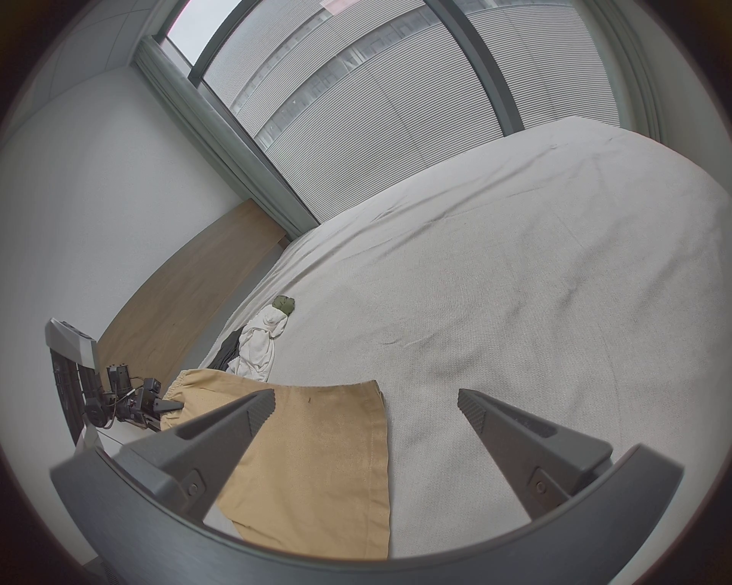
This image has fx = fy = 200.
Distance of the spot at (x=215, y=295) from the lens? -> 93 centimeters
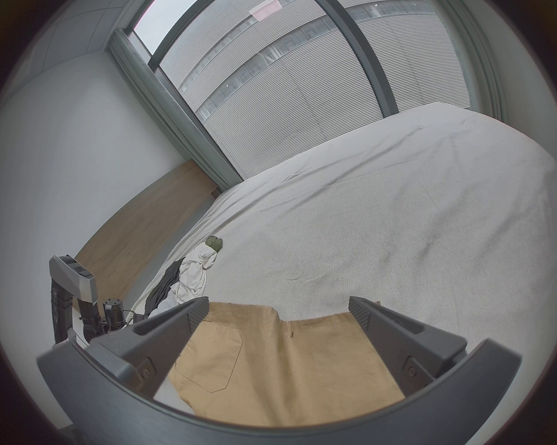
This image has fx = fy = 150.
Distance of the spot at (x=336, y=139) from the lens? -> 83 centimeters
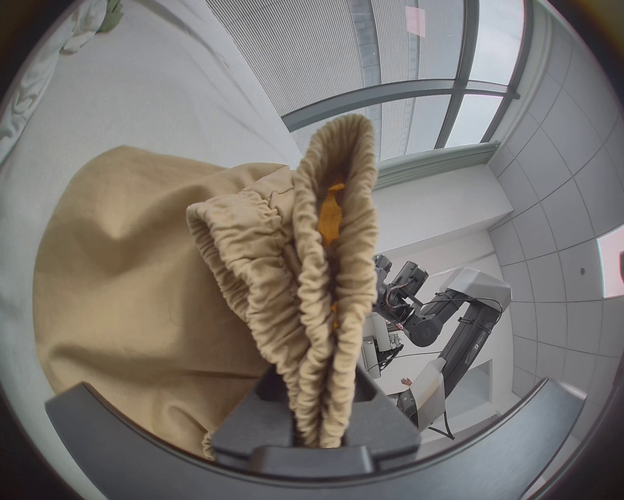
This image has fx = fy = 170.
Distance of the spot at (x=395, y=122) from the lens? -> 116 centimeters
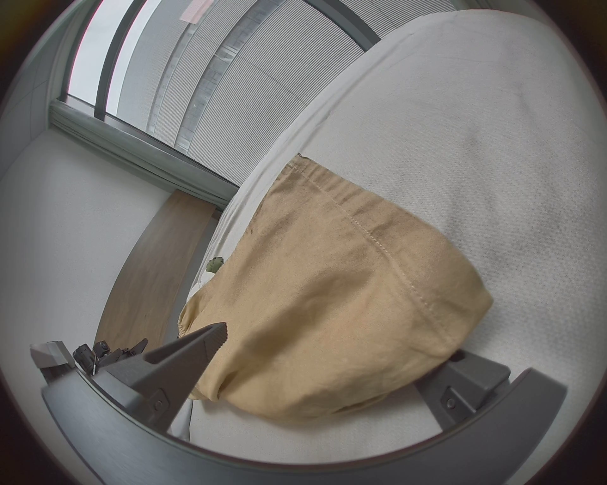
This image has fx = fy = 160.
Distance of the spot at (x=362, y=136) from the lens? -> 16 centimeters
